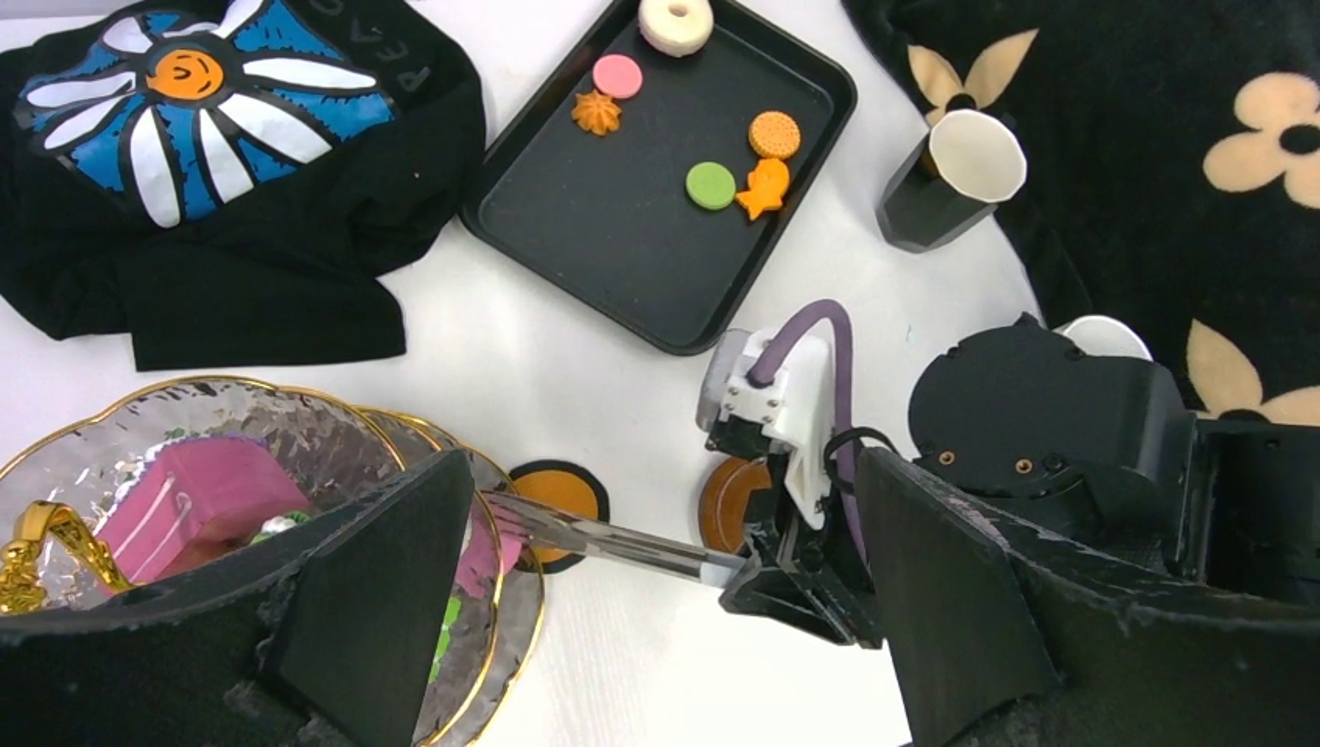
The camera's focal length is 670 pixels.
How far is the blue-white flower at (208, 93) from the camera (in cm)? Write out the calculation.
True span: about 18.1 cm
Opposite edges: (70, 167), (318, 36)
Apparent span = sqrt((318 - 70)^2 + (167 - 36)^2) = 280 px
Depth = focal length * true span / apparent span = 670 * 18.1 / 280 = 43.3 cm
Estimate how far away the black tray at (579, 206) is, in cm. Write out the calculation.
True span: about 23.9 cm
Opposite edges: (547, 83), (783, 228)
Apparent span = sqrt((783 - 547)^2 + (228 - 83)^2) = 277 px
Depth = focal length * true span / apparent span = 670 * 23.9 / 277 = 57.8 cm
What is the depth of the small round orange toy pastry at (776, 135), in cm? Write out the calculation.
True span: about 4.8 cm
Opposite edges: (749, 135), (800, 135)
Apparent span = 800 - 749 = 51 px
Depth = focal length * true span / apparent span = 670 * 4.8 / 51 = 63.1 cm
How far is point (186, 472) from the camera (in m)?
0.216
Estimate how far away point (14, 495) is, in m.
0.228
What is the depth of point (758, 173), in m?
0.598
